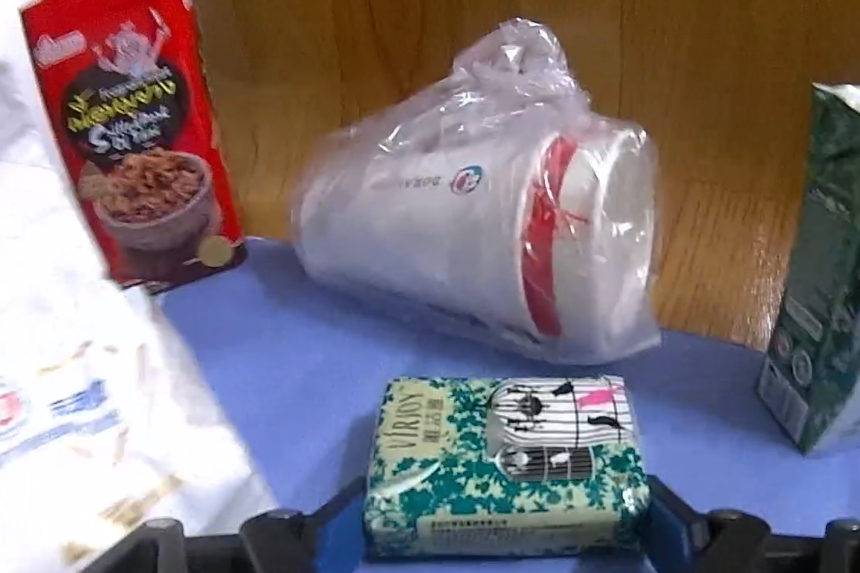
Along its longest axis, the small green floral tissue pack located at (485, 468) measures 65 millimetres.
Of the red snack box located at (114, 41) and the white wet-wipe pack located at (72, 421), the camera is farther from the red snack box.
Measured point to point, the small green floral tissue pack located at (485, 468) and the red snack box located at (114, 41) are 241 millimetres apart.
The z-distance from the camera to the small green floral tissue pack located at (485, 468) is 128 millimetres.
